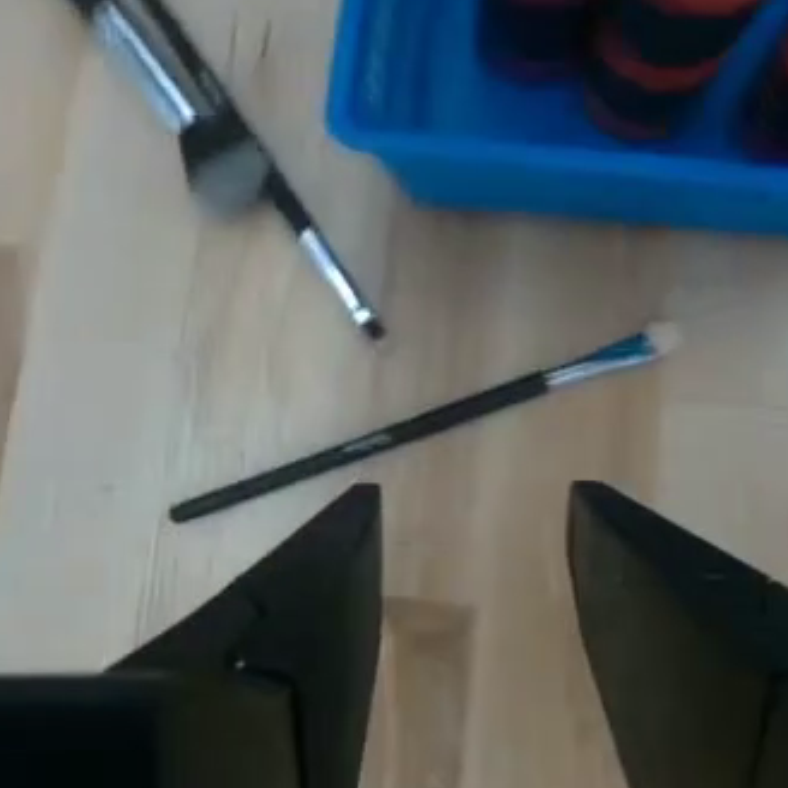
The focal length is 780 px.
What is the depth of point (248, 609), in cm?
6.8
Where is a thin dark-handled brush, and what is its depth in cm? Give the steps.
Position in the image: (416, 426)
Endpoints: (173, 522), (673, 335)
Apparent span = √((673 - 173)² + (522 - 335)²) = 534 px
Real span ≈ 14.2 cm
Depth = focal length × real span / apparent span = 780 × 14.2 / 534 = 20.7 cm
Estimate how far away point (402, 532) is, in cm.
20.3
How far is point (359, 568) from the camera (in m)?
0.080
